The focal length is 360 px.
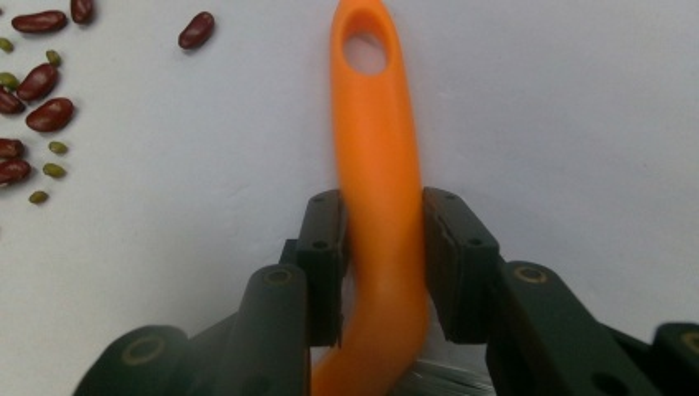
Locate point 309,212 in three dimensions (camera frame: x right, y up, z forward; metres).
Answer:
(-0.009, -0.003, 0.084)

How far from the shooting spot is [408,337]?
81 millimetres

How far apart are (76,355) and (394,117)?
11.3 centimetres

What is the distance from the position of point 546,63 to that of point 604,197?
49 millimetres

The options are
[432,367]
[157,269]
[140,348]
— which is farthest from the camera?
[157,269]

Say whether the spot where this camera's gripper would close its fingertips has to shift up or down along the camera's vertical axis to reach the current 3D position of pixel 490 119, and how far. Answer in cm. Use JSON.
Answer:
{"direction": "up", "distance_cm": 3.2}

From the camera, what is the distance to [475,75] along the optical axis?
0.122m

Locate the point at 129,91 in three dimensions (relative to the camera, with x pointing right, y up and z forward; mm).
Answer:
(-76, 36, 123)

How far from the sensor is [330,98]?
0.390ft

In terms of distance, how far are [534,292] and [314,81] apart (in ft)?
0.307

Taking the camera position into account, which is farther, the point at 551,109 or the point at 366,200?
the point at 551,109

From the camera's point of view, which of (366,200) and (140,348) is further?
(366,200)

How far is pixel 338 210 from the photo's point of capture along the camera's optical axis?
85 millimetres

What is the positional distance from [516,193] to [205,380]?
0.099 m

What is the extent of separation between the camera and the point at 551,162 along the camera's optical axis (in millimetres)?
114

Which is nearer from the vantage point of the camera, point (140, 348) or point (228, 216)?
point (140, 348)

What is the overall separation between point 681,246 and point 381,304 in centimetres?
9.6

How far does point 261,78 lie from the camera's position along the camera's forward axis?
0.123 metres

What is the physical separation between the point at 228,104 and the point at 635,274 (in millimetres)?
138

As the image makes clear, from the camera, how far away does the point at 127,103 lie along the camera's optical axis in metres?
0.122

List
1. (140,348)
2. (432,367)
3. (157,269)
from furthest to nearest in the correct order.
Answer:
(157,269)
(432,367)
(140,348)

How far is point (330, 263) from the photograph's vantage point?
69 mm

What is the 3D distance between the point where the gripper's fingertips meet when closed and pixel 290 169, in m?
0.032

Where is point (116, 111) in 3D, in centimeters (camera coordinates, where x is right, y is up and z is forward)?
(-7.9, 2.9, 12.1)

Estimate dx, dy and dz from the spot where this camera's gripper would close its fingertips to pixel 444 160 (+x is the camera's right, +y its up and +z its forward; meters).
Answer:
(0.022, 0.018, 0.003)

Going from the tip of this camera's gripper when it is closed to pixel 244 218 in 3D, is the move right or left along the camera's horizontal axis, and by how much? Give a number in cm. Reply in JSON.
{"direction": "left", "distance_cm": 4.1}

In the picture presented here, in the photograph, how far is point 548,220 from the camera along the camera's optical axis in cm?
11.0
